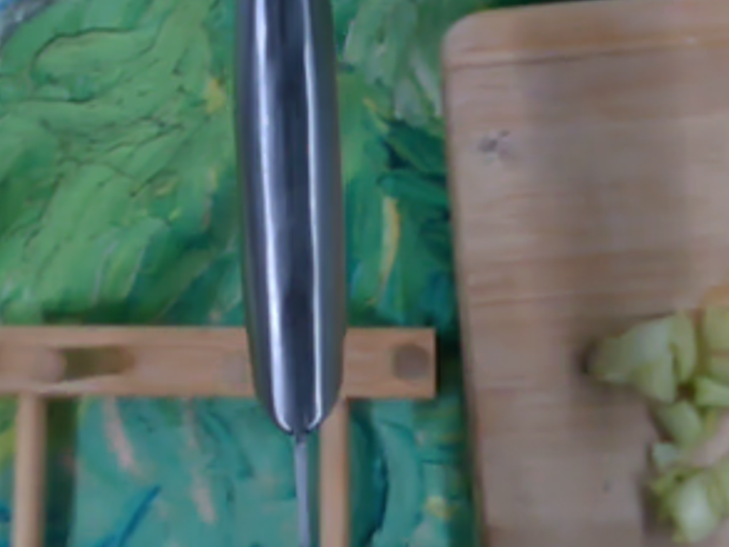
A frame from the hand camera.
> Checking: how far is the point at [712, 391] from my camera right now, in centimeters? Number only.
34.5
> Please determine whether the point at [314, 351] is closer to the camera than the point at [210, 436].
Yes
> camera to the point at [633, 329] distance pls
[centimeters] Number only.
34.8
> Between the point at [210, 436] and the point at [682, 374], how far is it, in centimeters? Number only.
14.8
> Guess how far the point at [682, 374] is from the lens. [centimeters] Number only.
34.3
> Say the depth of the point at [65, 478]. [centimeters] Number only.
35.7
